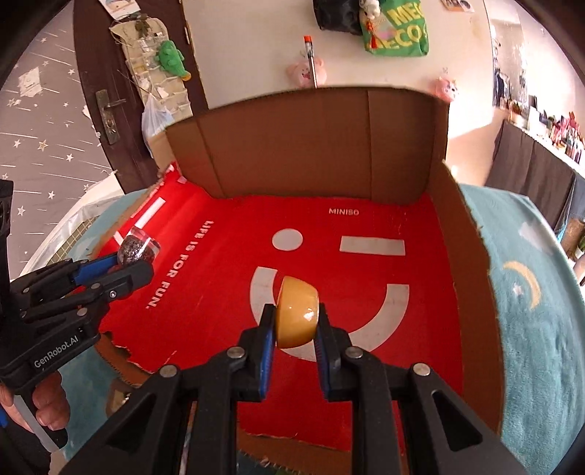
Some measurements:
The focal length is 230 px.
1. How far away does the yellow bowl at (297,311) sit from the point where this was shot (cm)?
Roughly 9.8cm from the viewpoint.
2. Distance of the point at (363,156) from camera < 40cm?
yep
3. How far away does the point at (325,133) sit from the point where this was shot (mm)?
I'd estimate 214mm.
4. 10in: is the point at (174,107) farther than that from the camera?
yep
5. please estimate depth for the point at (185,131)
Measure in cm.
25.2cm, roughly.
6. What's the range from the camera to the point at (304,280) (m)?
Depth: 0.198m.
